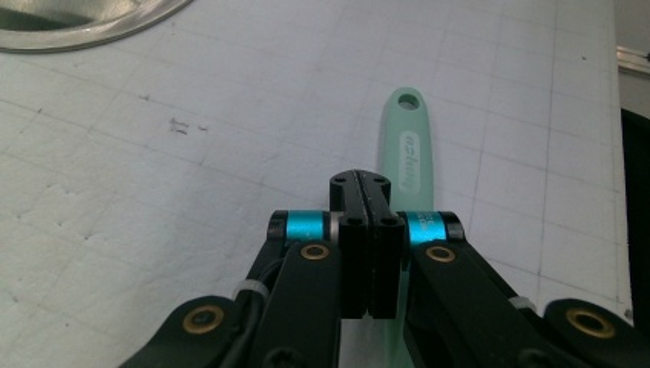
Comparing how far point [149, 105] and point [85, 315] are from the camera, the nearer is point [85, 315].
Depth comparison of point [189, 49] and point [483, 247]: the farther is point [189, 49].
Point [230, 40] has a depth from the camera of 144 mm.
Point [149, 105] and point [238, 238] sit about 67 mm from each other.
